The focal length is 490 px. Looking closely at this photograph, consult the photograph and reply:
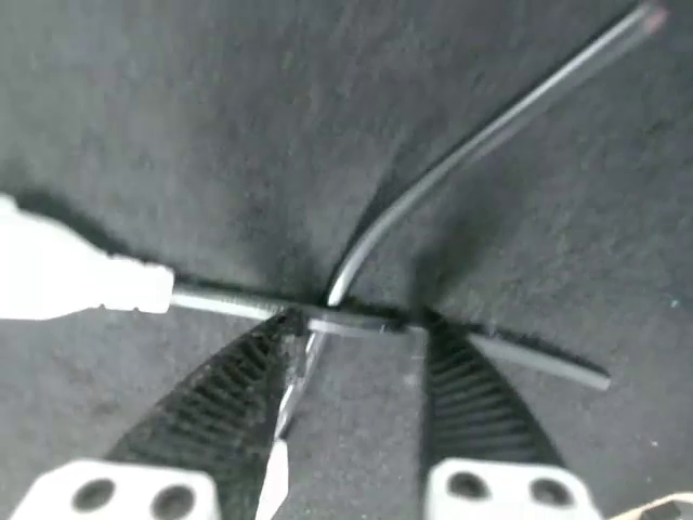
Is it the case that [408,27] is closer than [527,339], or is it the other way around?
[408,27]

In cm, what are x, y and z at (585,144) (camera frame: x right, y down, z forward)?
(5.2, -2.3, 10.6)

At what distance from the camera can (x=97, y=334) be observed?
12.7cm

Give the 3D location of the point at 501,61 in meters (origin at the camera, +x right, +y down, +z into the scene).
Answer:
(0.031, -0.036, 0.094)

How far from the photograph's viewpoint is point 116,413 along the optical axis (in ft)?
0.481

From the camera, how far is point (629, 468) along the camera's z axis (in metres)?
0.189

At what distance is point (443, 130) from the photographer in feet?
0.333

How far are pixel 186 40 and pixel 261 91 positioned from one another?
0.015 m

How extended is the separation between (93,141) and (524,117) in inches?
3.41

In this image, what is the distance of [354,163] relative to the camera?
10.4 cm

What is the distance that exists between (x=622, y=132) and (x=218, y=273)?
0.313 feet

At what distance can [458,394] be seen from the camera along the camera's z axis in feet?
0.319

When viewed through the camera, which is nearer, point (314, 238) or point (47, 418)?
point (314, 238)

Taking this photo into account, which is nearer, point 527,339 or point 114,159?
point 114,159

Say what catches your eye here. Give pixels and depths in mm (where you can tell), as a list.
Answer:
- white plug (54, 276): 113 mm
- thin black cord (229, 304)

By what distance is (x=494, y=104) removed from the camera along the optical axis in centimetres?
9.9

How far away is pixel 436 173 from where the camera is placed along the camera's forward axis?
0.107m

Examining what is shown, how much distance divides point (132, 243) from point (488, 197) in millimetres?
82
